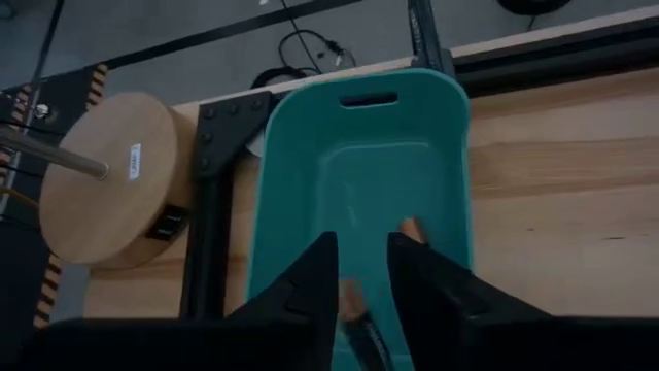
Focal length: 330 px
(1) Suppose you drive the end effector forward by 4cm. Would you still come up short of the battery @ (x=354, y=302)? Answer in JSON.
Solution: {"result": true}
(2) how far forward must the claw go to be level with the teal tray @ (x=359, y=155)
(in centimetres) Round it. Answer in JSON.
Solution: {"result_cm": 12}
(3) State the up/down offset of the battery @ (x=354, y=302) from the gripper's pointing line in the gripper's own frame. (in centimetres) Round it. Answer in JSON. Use signs: + is up.
Solution: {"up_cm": -7}
